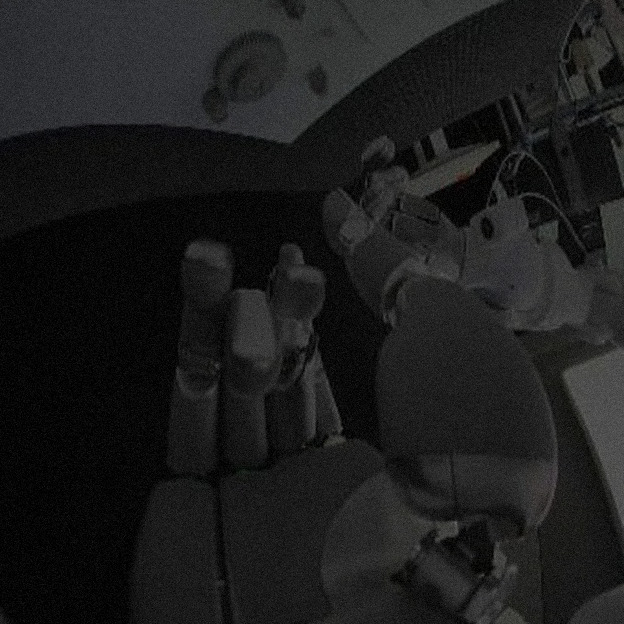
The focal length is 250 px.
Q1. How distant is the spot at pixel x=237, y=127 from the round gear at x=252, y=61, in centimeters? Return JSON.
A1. {"estimate_cm": 9.8}

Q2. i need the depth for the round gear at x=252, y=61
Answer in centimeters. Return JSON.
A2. {"estimate_cm": 14.8}

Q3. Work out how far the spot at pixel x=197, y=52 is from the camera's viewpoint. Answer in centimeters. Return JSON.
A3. {"estimate_cm": 12.9}

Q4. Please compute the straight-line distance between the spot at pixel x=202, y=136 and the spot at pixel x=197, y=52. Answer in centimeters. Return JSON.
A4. {"estimate_cm": 10.3}

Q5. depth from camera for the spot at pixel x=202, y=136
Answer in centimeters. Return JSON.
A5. {"estimate_cm": 22.6}

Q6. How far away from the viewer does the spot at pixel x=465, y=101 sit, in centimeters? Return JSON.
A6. {"estimate_cm": 37.9}

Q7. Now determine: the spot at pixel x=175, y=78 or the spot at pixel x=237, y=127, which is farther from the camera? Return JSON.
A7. {"estimate": "spot at pixel x=237, y=127"}

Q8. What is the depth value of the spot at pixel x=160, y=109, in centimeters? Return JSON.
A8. {"estimate_cm": 15.8}

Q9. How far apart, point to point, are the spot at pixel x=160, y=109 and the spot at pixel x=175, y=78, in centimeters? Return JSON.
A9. {"estimate_cm": 3.0}

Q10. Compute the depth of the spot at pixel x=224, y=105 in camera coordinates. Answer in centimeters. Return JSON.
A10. {"estimate_cm": 17.7}

